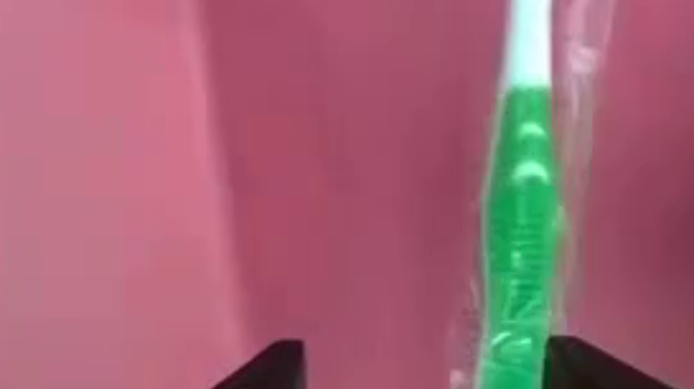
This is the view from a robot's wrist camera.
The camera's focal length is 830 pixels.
Measured from the camera, pixel (448, 11) is 13 cm away.
Between pixel (685, 209) and pixel (448, 11), the distance is 5 cm.
In camera coordinates, pixel (685, 209) has a depth of 12 cm.
Pixel (652, 354) and pixel (547, 385) are 3 cm apart.
The depth at pixel (570, 202) is 13 cm.
From the camera's viewpoint, the farther of pixel (547, 385) and pixel (652, 354) is pixel (652, 354).
The distance from the camera to pixel (522, 3) is 12 cm.
